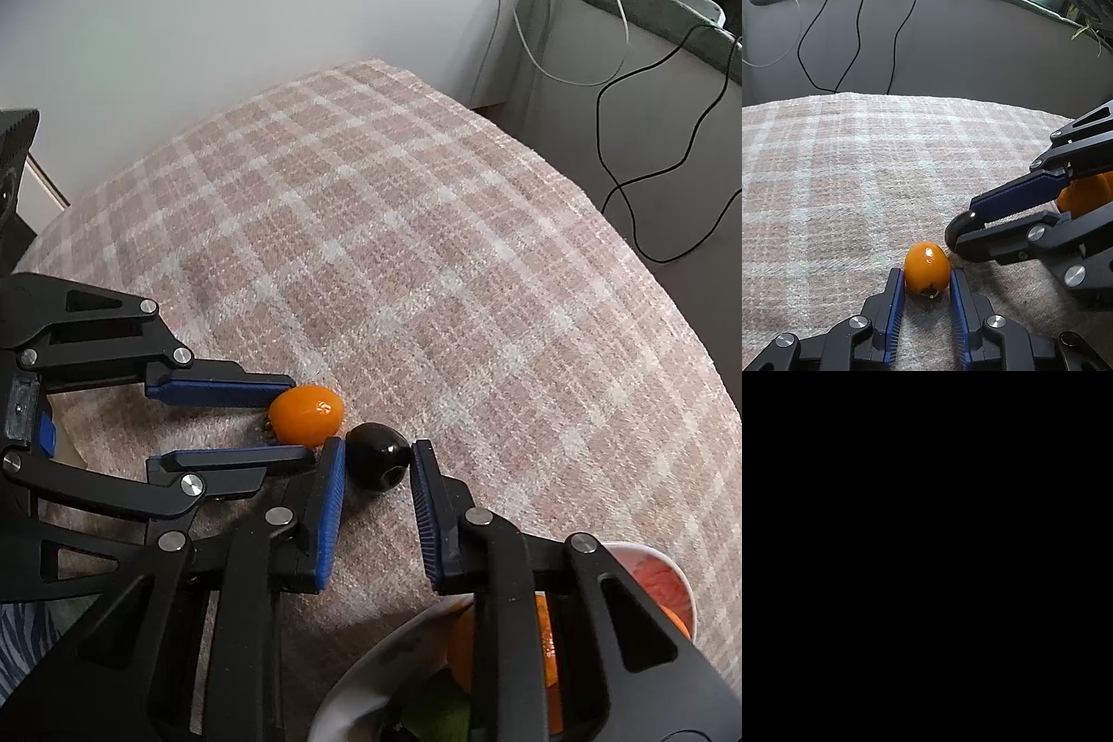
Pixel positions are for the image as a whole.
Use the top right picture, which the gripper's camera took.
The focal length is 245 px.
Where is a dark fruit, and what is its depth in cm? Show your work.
Position in the image: (956, 228)
Edges: (945, 243), (976, 215)
Size in the image = sqrt((976 - 945)^2 + (243 - 215)^2) = 42 px
Actual size: about 2.3 cm
Depth = focal length * actual size / size in the image = 245 * 2.3 / 42 = 13.4 cm
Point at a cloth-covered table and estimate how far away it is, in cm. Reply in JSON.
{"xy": [773, 187], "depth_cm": 14.8}
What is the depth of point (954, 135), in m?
0.229
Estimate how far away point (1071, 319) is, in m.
0.125
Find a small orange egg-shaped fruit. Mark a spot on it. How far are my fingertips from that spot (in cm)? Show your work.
Where the fingertips would meet: at (927, 276), depth: about 13.1 cm
Small orange egg-shaped fruit: at (926, 271), depth: about 11.2 cm
Ahead = object depth - fingertip depth = 11.2 - 13.1 = -1.9 cm
Right of the fingertips: about 0.0 cm
Down from the fingertips: about -0.7 cm
Total distance = sqrt(ahead^2 + right^2 + down^2) = sqrt((-1.9)^2 + 0.0^2 + (-0.7)^2) = 2.0 cm
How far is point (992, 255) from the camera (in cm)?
10.4
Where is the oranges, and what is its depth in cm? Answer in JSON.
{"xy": [1087, 195], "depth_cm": 12.3}
